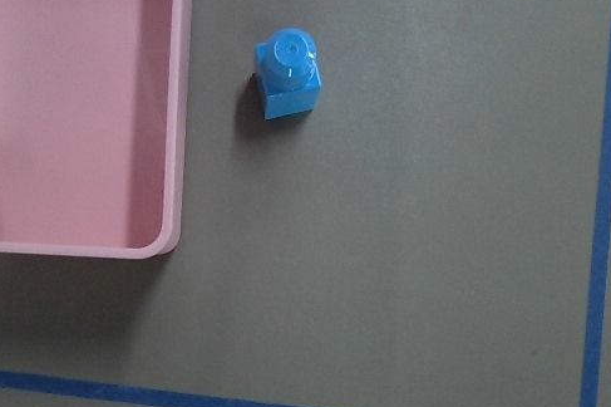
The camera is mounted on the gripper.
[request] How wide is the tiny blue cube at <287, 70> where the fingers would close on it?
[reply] 3.3 centimetres, roughly.
